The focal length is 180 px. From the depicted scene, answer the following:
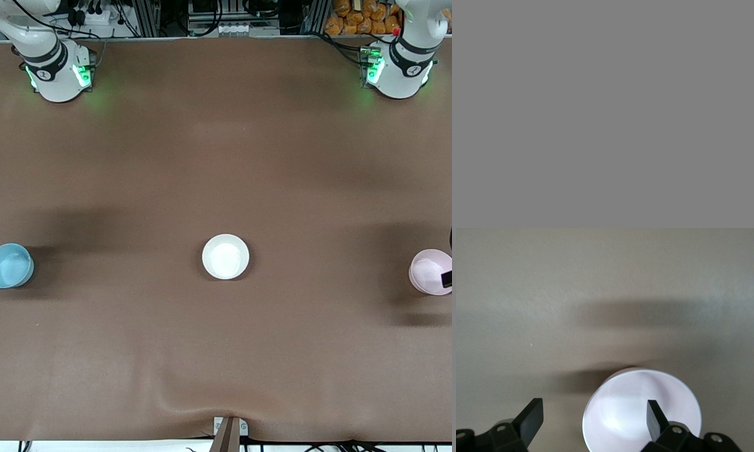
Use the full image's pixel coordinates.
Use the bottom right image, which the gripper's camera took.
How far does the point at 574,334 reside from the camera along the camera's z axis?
0.679 feet

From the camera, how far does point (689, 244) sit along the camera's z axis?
0.193 m

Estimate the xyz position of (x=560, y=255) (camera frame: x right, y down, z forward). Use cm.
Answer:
(-4.9, -9.3, 19.4)

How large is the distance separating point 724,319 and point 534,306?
0.712ft

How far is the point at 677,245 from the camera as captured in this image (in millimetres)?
193

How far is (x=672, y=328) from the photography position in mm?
207

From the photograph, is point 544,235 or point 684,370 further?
point 684,370

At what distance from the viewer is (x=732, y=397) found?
0.722 feet

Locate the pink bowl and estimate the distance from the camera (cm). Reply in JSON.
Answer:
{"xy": [632, 410], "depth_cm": 21.8}

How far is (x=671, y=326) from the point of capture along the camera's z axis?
20.6cm

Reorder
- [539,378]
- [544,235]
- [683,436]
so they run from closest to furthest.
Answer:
[683,436], [544,235], [539,378]

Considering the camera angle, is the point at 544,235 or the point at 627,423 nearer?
the point at 544,235

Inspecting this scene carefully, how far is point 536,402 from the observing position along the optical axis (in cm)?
14.1

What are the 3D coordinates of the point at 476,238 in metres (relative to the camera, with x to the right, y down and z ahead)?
(-0.138, -0.110, 0.190)

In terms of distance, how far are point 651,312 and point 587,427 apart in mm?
142

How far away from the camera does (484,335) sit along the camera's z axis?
0.206m

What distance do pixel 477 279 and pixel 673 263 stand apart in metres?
0.216

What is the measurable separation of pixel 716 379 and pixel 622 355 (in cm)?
12.0
